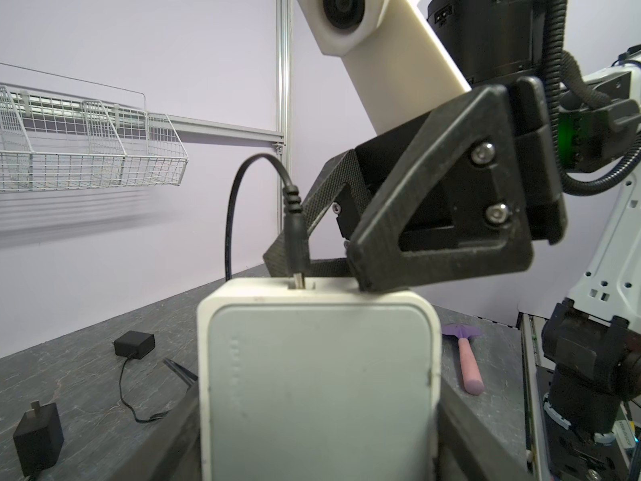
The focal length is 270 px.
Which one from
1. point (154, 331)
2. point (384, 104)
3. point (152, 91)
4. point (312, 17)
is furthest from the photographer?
point (152, 91)

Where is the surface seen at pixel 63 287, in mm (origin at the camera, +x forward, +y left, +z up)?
(503, 490, -83)

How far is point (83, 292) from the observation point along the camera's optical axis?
528 millimetres

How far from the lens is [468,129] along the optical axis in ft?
0.297

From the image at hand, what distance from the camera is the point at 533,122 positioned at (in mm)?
105

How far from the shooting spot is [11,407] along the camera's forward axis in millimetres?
350

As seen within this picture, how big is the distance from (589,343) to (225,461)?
0.409 meters

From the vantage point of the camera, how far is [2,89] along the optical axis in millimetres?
385

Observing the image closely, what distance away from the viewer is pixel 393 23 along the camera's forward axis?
116 mm

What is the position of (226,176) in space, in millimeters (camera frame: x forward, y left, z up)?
(777, 274, 175)

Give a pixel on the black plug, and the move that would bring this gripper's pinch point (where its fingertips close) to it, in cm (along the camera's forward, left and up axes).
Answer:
(294,246), offset (-0.9, 0.5, 4.8)

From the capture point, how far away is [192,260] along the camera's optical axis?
2.346 feet

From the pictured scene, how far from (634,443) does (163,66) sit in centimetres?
96.4

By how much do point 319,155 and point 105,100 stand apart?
0.557 meters

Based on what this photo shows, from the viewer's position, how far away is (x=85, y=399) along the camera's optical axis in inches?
14.39

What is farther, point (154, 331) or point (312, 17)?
point (154, 331)

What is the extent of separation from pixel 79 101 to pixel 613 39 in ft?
3.169

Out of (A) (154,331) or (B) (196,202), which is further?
(B) (196,202)
